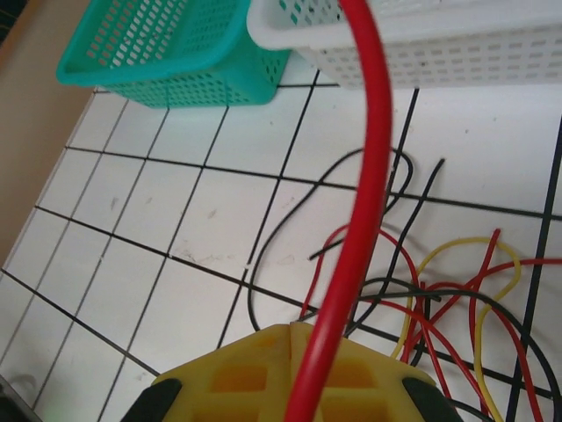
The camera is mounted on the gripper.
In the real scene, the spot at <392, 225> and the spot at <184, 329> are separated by 7.9 inches, point to point.
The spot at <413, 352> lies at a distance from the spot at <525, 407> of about 2.4 inches.
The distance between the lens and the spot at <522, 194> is 8.7 inches.
